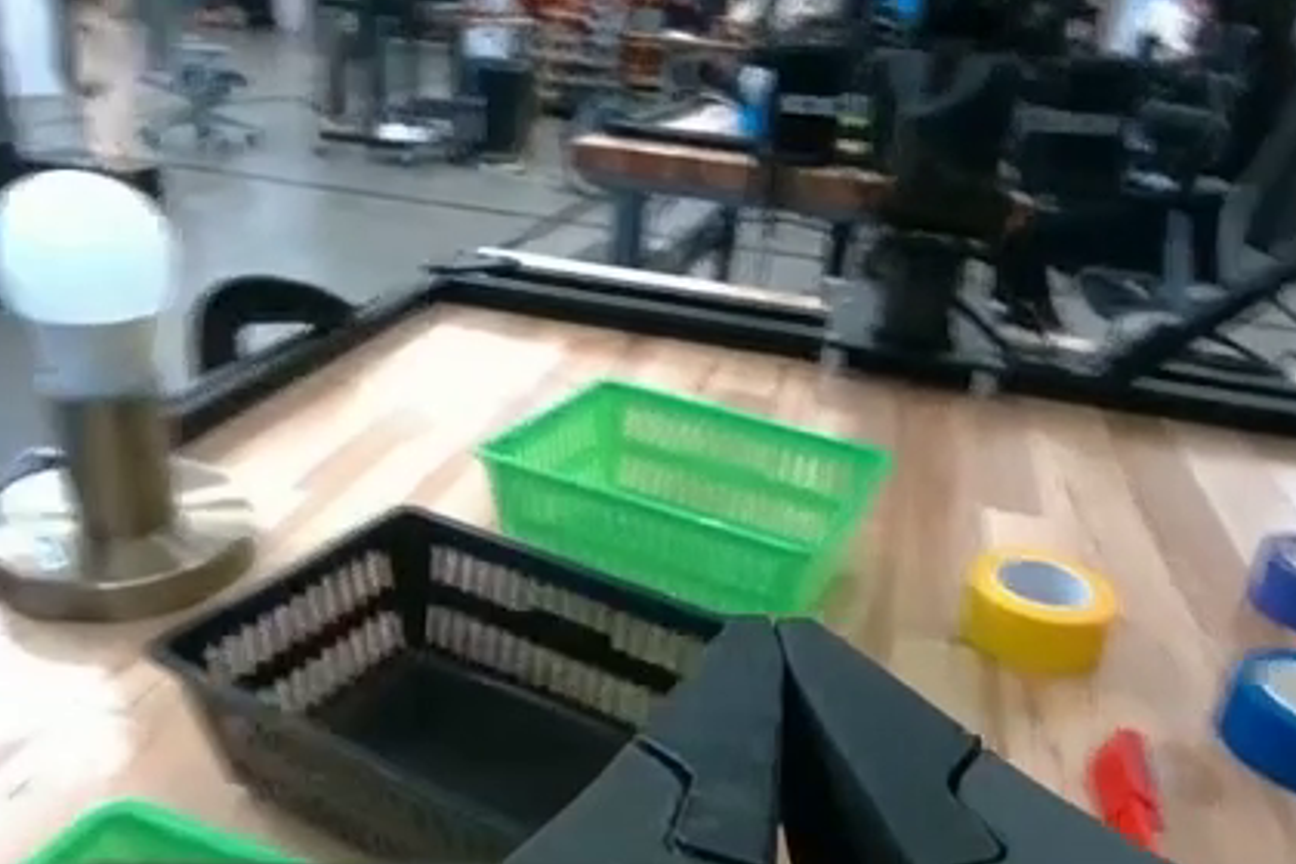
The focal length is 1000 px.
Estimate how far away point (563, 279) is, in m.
0.870
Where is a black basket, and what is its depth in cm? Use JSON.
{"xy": [424, 683], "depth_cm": 36.7}
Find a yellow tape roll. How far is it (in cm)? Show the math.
Position in the image: (1035, 597)
Opposite edges: (968, 590), (1101, 639)
Size in the image = √((1101 - 968)² + (639 - 590)²) = 142 px
Physical size ≈ 5.6 cm
Distance from the camera = focal length · physical size / size in the image = 1000 · 5.6 / 142 = 39.4 cm
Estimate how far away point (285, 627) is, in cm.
32.4
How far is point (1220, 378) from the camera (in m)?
0.758
